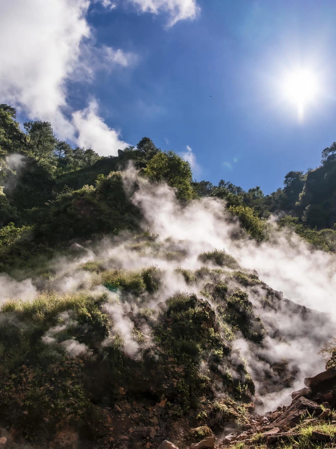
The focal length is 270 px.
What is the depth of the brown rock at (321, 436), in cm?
412.5
